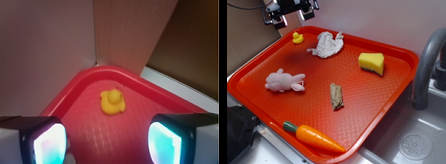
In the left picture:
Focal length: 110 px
Q1. The duck located at x=112, y=101 — how wide is it in reality?
A1. The real width of the duck located at x=112, y=101 is roughly 3.1 centimetres.

Q2. distance from camera to the duck located at x=112, y=101?
A2. As far as I can tell, the duck located at x=112, y=101 is 14.3 centimetres from the camera.

